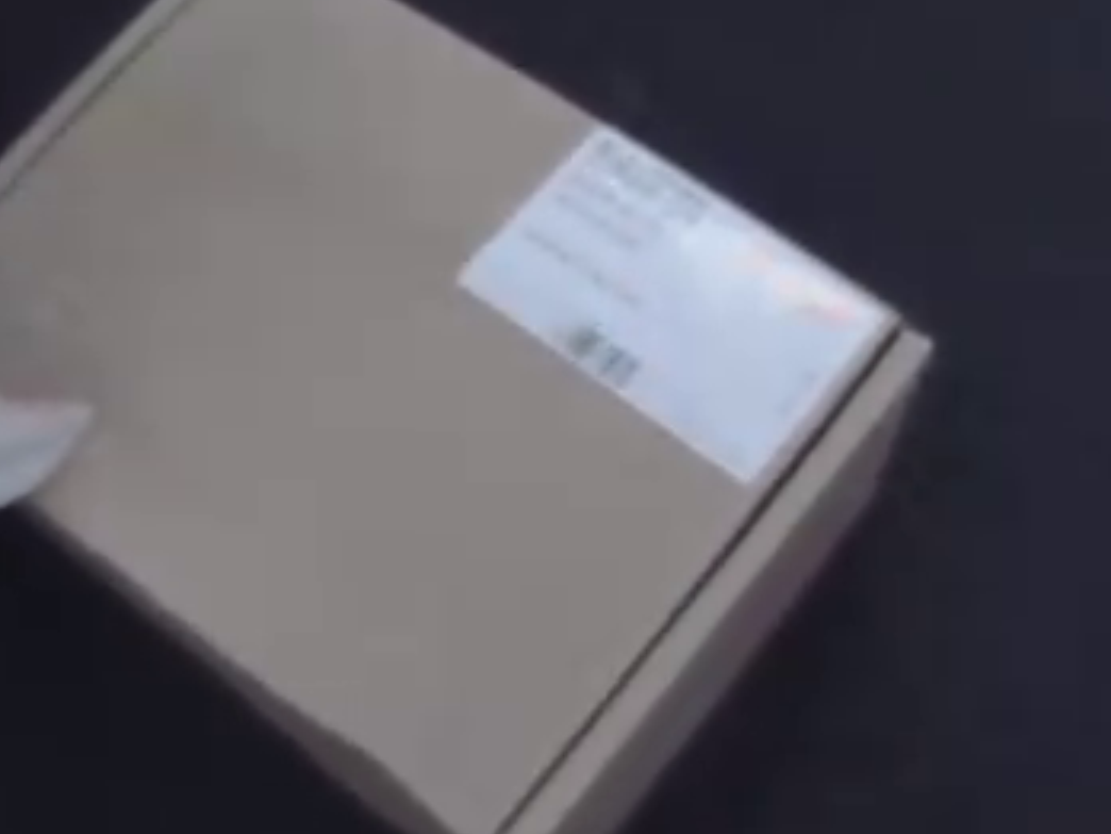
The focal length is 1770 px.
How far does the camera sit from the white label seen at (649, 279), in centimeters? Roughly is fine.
32 cm
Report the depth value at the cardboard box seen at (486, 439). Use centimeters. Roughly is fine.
31 cm
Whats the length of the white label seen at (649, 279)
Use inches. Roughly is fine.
3 in
